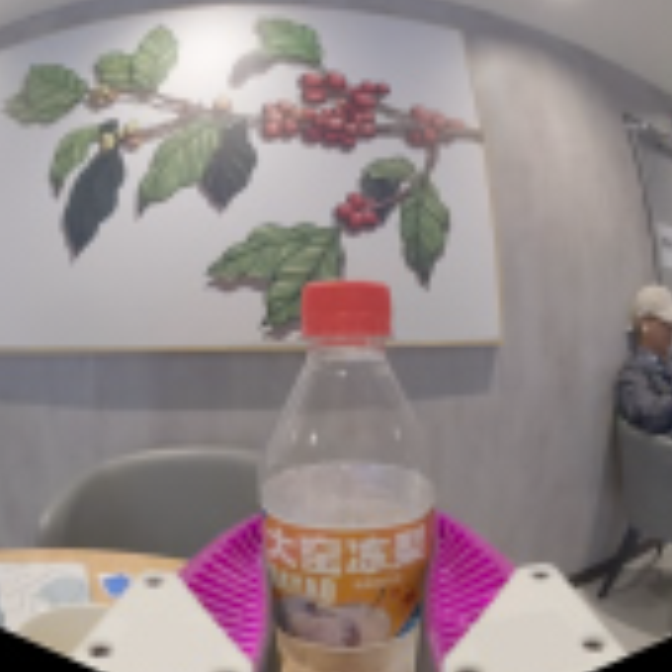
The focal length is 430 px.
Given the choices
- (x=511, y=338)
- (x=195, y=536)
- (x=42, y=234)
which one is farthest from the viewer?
(x=511, y=338)

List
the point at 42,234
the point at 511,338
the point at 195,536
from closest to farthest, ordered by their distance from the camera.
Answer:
the point at 195,536 → the point at 42,234 → the point at 511,338

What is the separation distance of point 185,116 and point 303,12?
602mm

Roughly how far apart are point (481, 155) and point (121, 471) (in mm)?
1444

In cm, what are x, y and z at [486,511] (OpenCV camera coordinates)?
(51.1, 59.6, 132.5)

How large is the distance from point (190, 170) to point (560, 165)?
1.342 m

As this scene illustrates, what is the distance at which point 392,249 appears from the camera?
1238 millimetres

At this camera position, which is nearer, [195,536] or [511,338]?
[195,536]

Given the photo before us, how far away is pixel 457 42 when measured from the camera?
132.5 cm

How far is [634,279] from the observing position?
149.9 cm

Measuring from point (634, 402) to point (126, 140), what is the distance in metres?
1.907

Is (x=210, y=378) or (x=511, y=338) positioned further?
(x=511, y=338)

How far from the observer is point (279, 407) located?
121.1 cm

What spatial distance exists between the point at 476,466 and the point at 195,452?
877 millimetres

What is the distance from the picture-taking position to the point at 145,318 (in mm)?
1111

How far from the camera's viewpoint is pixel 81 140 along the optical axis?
1076 millimetres

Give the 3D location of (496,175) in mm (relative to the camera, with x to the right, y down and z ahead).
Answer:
(557, -564, 1365)

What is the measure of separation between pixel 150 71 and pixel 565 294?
1631mm

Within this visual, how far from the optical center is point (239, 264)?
115.9 centimetres

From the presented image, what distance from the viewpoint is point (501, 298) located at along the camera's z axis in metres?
1.349

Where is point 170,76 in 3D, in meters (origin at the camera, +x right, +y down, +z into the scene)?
(-0.536, -0.835, 1.131)

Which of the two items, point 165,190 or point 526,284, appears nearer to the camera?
point 165,190

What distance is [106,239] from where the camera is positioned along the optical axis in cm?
109.3
